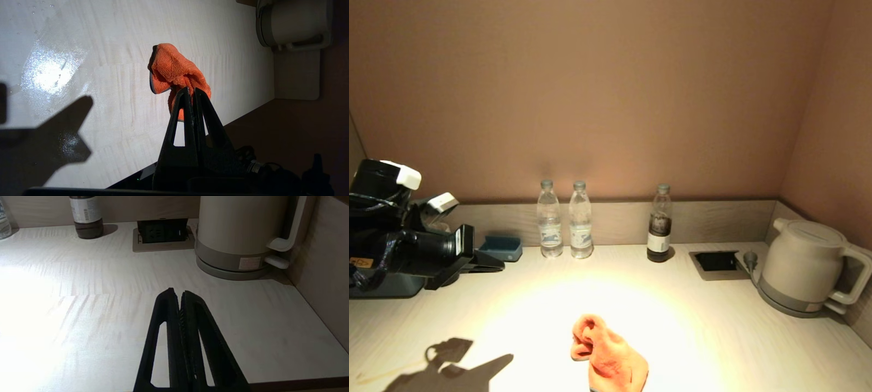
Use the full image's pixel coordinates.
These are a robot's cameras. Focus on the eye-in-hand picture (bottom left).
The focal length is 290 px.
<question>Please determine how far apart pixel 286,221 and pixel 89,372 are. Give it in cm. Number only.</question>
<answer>37.9</answer>
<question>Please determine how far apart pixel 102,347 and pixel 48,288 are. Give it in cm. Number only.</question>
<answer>19.0</answer>
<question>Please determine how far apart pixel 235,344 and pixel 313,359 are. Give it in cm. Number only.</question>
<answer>9.6</answer>
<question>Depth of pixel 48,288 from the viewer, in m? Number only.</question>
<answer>0.492</answer>
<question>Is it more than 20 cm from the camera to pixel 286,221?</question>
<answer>Yes</answer>
